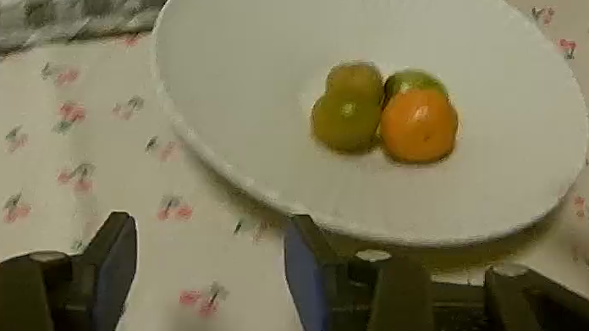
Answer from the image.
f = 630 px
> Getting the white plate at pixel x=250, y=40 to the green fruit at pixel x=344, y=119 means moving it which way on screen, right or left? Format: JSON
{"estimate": "right"}
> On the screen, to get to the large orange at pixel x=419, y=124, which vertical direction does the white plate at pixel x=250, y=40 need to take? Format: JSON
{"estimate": "down"}
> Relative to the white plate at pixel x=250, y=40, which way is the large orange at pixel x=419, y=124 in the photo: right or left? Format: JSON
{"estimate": "right"}
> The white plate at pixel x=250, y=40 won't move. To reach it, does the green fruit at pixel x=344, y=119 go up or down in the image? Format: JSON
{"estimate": "up"}
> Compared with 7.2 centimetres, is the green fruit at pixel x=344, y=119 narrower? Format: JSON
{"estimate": true}
